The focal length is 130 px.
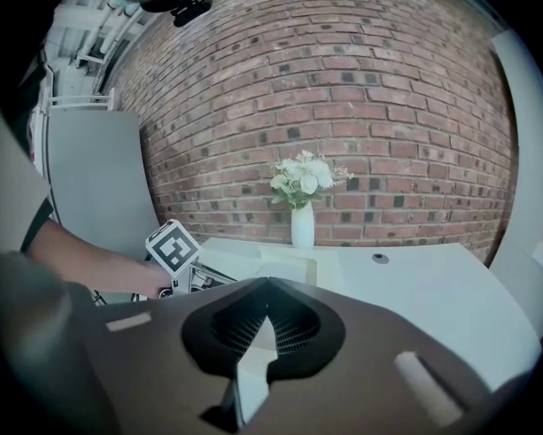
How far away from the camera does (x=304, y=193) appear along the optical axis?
309mm

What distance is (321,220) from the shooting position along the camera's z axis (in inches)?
18.55

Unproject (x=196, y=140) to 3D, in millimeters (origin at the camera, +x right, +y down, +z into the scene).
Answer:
(-323, -330, 481)

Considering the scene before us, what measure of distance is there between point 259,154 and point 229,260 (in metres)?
0.399

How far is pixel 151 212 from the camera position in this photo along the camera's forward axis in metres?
0.617

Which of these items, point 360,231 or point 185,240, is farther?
point 360,231

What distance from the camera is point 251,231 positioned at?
0.573 metres

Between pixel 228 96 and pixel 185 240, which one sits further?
pixel 228 96

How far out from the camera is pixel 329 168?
0.398m

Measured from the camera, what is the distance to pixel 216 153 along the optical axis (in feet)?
1.578

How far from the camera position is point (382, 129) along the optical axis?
303 millimetres

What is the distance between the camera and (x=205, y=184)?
1.804 feet

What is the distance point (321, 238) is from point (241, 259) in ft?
1.026

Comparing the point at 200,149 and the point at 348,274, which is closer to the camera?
the point at 348,274

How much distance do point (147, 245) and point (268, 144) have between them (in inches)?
17.04

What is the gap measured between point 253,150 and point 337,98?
1.073 feet

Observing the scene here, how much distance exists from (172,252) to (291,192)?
0.271m

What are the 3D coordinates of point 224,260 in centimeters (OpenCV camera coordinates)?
(-17.7, 16.4, 47.7)

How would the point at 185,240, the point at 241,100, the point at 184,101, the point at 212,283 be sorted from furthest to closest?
the point at 184,101, the point at 241,100, the point at 212,283, the point at 185,240

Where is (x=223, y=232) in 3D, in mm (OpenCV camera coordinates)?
(-230, 73, 621)

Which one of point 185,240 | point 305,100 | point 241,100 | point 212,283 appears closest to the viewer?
point 185,240

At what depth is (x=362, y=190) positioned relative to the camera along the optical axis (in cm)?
39.3

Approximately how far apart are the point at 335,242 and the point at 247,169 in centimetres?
43.3
